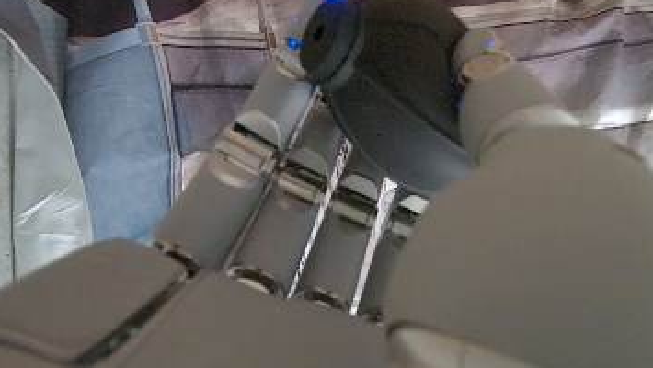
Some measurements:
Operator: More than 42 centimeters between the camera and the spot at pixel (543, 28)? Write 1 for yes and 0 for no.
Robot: 1
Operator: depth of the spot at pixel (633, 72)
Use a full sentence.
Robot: Along the camera's viewing axis, the spot at pixel (633, 72) is 62 centimeters out.
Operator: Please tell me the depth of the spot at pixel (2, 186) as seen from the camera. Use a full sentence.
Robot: Measured from the camera, the spot at pixel (2, 186) is 56 centimeters away.
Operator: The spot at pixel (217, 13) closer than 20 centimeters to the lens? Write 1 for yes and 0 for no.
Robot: 0
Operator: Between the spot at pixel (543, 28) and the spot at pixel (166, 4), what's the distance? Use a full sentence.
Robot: The actual distance between the spot at pixel (543, 28) and the spot at pixel (166, 4) is close to 54 centimeters.
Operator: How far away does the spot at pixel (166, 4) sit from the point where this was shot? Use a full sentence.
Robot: Along the camera's viewing axis, the spot at pixel (166, 4) is 59 centimeters out.
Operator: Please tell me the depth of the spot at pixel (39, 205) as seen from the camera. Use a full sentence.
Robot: The photo places the spot at pixel (39, 205) at a depth of 58 centimeters.
